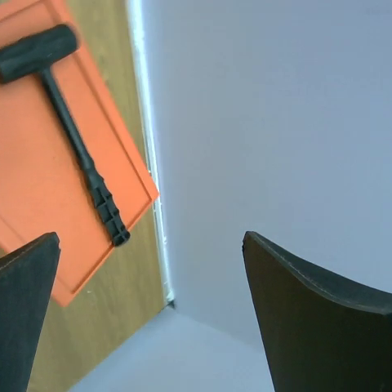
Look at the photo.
Is it a move to the right to line the TCP up with the small black hammer at pixel column 64, row 120?
Nope
From the fingertips, how far forward (along the gripper axis) is the small black hammer at pixel column 64, row 120?
About 139 mm, forward only.
